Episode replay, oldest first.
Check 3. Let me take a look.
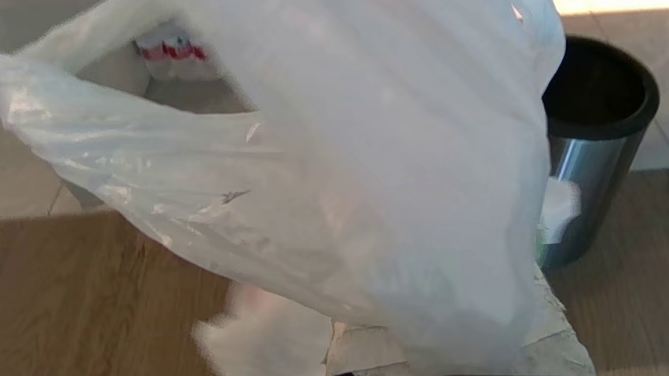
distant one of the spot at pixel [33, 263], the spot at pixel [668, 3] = the spot at pixel [668, 3]
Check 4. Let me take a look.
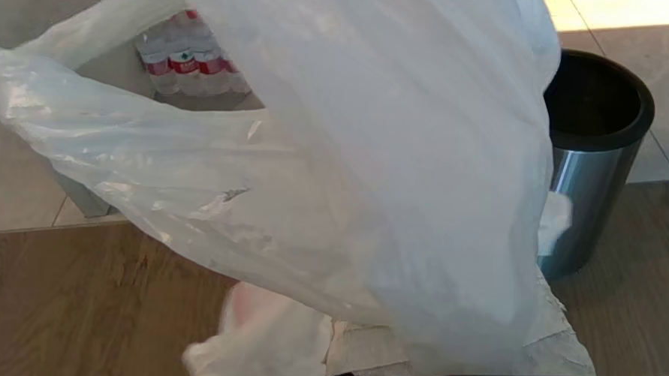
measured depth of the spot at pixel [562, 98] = 27.6 inches
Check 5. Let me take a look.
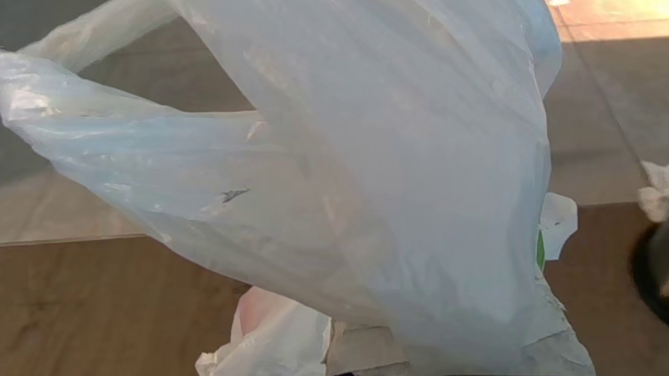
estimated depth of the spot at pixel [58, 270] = 36.9 inches
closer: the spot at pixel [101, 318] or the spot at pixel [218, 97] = the spot at pixel [101, 318]
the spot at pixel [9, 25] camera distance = 61.8 inches
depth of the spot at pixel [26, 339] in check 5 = 33.8 inches
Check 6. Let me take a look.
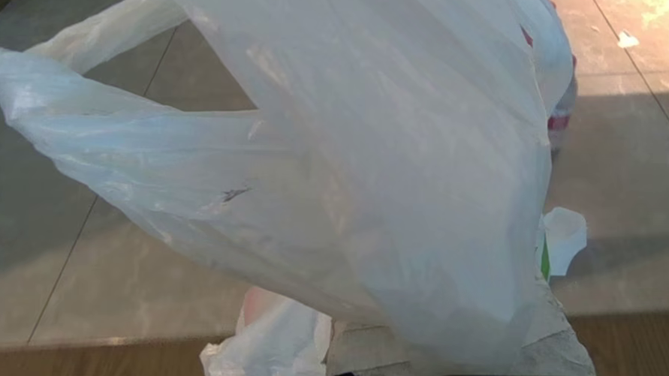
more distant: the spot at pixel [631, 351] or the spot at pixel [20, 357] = the spot at pixel [20, 357]
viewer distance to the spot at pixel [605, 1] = 52.5 inches
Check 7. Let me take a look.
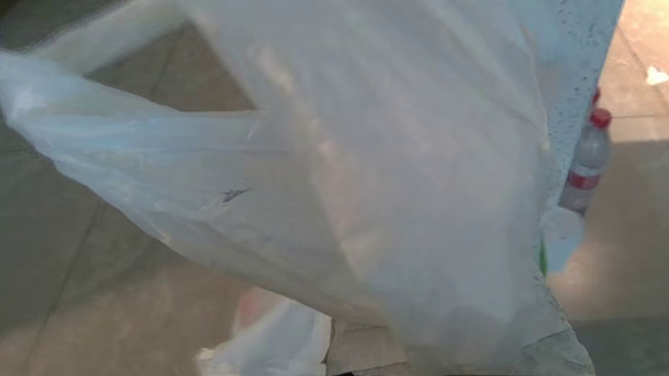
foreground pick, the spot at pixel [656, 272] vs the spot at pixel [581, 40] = the spot at pixel [581, 40]
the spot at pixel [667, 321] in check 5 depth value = 28.0 inches
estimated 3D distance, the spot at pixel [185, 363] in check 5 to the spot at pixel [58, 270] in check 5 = 12.9 inches
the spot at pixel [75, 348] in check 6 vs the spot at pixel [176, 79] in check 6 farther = the spot at pixel [176, 79] in check 6
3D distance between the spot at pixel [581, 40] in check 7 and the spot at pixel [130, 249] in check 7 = 35.9 inches
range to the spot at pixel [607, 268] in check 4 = 31.2 inches
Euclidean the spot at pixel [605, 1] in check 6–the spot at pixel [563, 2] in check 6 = 4.9 inches
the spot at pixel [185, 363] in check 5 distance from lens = 31.1 inches
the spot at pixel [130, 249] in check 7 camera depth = 37.8 inches
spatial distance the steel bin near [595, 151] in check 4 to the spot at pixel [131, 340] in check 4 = 29.8 inches
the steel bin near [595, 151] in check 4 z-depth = 22.2 inches
